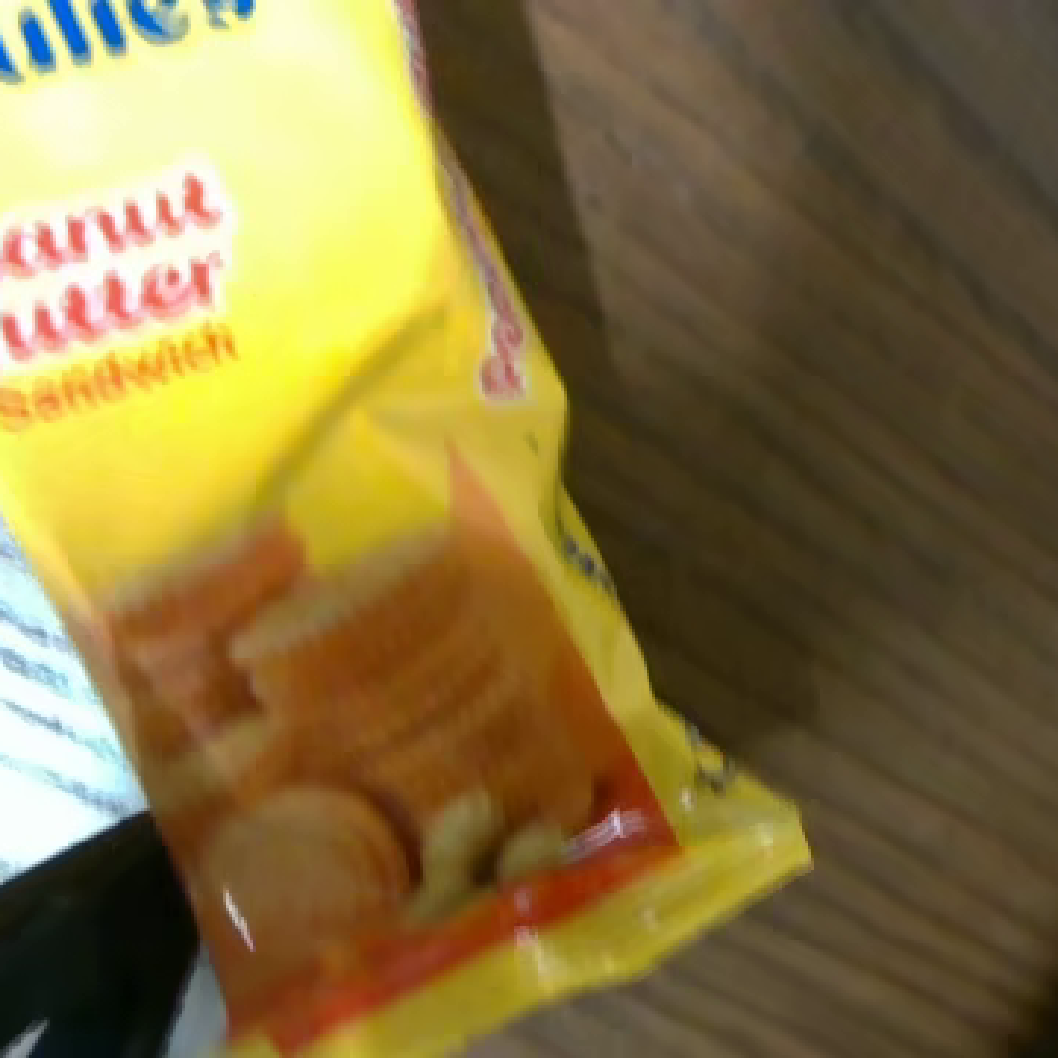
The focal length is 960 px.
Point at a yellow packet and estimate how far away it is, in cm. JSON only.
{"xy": [119, 201], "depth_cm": 6.5}
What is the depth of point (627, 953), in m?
0.09
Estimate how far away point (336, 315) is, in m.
0.07
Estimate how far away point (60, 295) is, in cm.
6.5
